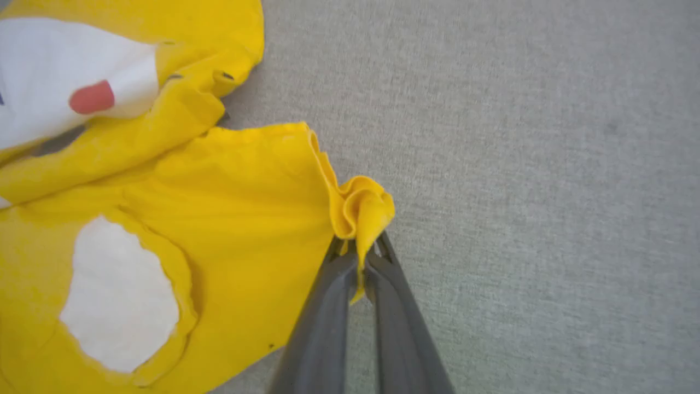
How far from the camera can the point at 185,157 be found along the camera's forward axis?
5.04 inches

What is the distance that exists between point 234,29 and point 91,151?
0.096m

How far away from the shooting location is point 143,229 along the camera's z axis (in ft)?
0.406

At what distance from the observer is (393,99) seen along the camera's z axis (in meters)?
0.138

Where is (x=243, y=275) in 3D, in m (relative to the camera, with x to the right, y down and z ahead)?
(-0.049, 0.037, 0.123)

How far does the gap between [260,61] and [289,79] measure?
22mm

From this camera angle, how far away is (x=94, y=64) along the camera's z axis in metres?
0.130

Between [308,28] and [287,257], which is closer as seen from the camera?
[287,257]

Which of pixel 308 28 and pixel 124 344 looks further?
pixel 308 28

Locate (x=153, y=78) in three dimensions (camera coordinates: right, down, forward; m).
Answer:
(-0.094, -0.056, 0.125)

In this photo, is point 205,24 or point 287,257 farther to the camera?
point 205,24

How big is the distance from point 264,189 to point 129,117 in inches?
3.15

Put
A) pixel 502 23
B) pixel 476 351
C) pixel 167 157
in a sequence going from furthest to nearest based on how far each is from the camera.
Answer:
pixel 502 23
pixel 167 157
pixel 476 351

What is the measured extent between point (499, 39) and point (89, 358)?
0.258m

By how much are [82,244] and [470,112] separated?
0.650 feet

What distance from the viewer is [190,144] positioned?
129 millimetres

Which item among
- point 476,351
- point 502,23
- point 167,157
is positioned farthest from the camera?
point 502,23

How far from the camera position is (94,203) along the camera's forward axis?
0.128 meters

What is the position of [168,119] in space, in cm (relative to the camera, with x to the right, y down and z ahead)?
(-8.2, -3.5, 12.1)

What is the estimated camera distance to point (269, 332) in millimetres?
116

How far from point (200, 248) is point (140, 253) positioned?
0.027 metres

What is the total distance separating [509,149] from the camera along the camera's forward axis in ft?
0.416

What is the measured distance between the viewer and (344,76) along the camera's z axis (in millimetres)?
144
